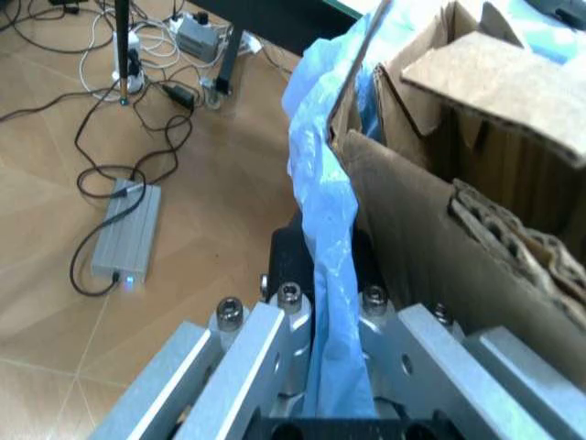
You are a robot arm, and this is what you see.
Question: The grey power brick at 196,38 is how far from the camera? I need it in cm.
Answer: 140.5

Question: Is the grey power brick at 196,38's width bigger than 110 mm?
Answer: Yes.

